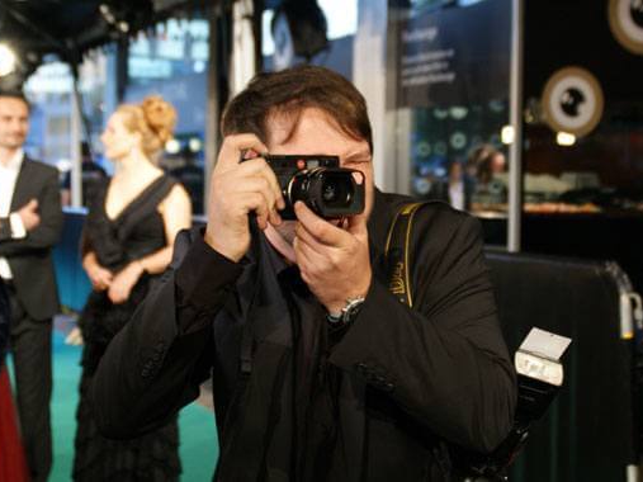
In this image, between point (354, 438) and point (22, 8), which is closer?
point (354, 438)

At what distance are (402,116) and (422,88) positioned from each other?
0.29m

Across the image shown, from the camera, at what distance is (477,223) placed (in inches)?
58.2

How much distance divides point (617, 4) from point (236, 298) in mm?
4417

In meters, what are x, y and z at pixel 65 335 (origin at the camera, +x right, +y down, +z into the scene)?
(-2.37, 0.88, 8.35)

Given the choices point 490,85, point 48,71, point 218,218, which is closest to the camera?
point 218,218

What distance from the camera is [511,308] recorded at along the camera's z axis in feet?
9.89

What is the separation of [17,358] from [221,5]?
186 inches

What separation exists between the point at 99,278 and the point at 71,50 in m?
8.28

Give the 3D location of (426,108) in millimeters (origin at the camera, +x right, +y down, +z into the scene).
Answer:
(713, -898, 6069)

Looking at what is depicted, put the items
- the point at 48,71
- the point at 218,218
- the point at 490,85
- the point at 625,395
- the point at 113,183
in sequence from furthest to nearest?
1. the point at 48,71
2. the point at 490,85
3. the point at 113,183
4. the point at 625,395
5. the point at 218,218

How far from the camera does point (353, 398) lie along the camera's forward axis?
133 centimetres

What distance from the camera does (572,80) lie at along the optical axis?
539 centimetres

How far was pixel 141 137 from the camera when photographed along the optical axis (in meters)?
3.73

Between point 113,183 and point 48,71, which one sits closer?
point 113,183

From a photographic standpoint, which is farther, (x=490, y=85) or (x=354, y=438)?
(x=490, y=85)

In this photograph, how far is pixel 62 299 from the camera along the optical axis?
9498mm

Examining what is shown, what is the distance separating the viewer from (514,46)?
5461mm

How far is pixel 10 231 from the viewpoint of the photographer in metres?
3.86

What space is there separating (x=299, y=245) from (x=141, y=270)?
93.2 inches

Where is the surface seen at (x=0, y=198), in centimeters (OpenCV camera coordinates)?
(-149, -20, 418)

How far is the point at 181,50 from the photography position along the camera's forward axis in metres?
8.94

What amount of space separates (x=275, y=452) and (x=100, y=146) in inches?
401
